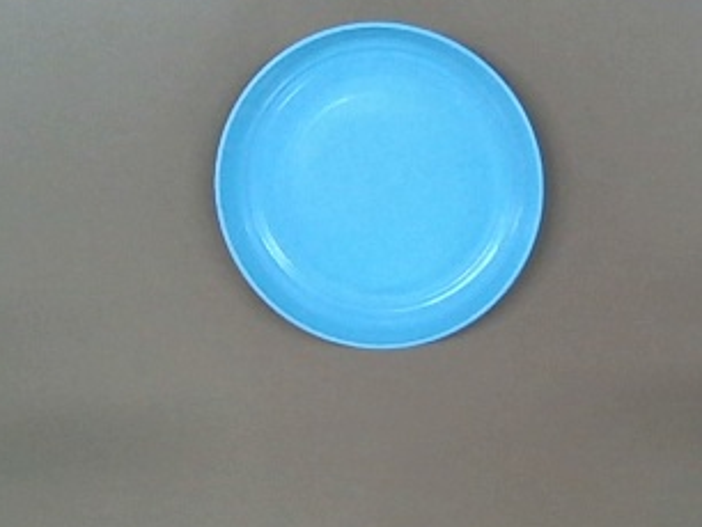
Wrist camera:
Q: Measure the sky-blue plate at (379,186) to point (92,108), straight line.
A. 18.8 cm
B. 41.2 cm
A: A
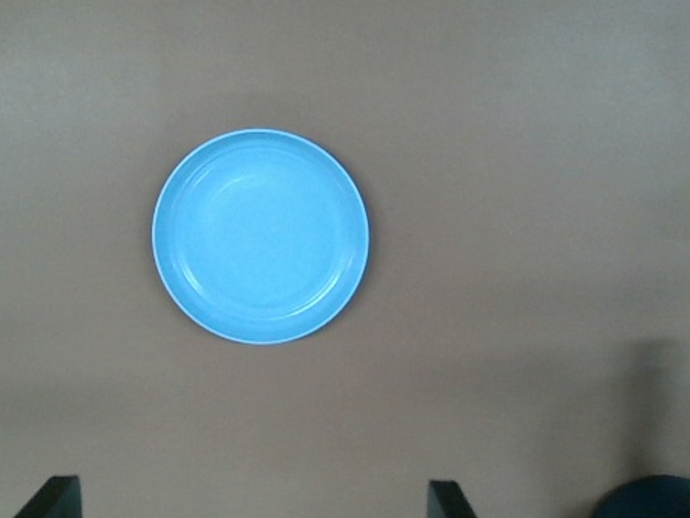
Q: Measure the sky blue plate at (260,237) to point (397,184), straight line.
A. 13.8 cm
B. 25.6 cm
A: A
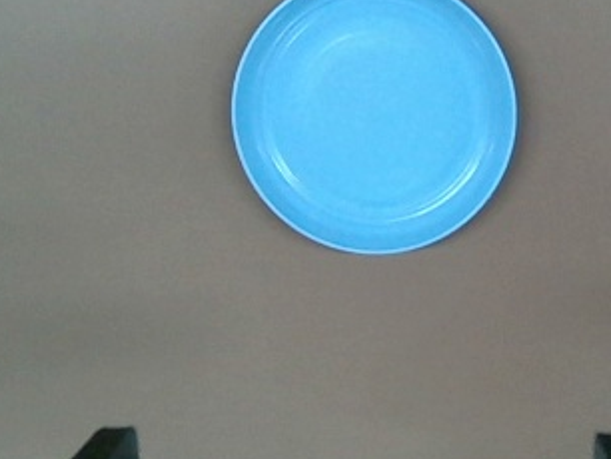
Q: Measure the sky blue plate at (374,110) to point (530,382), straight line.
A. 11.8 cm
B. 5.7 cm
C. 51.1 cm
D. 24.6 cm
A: D
